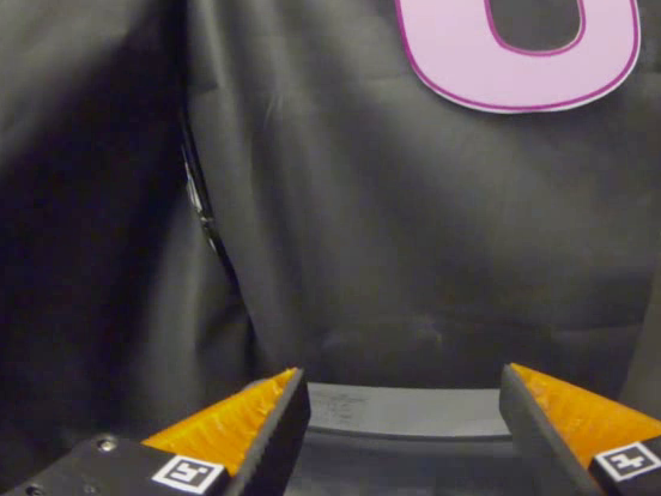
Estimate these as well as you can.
Estimate the extra distance from the camera to the point at 347,301 compared with the point at 610,121. Report lengths in m. Round it. Digits only.
0.21
Estimate the extra distance from the camera to the point at 188,237 compared with the point at 547,72. Report lengths in m. Round it. Digits only.
0.15
Estimate the extra distance from the camera to the point at 305,308 compared with the black booth cloth near 133,127. Report lengths in m. Round it. Digits only.
0.16
how far the black booth cloth near 133,127 from the point at 347,301
Report lengths in m. Round it. Digits only.
0.36
